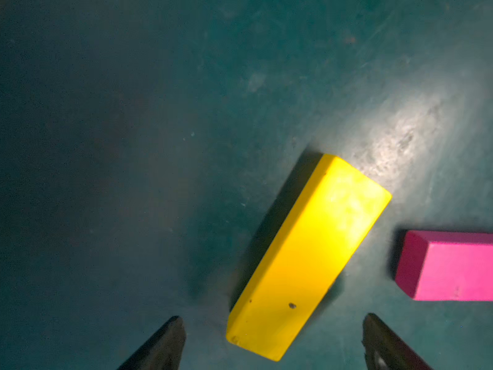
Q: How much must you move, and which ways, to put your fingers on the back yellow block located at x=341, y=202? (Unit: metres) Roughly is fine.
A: 0.03 m to the right / 0.05 m up / 0.01 m forward.
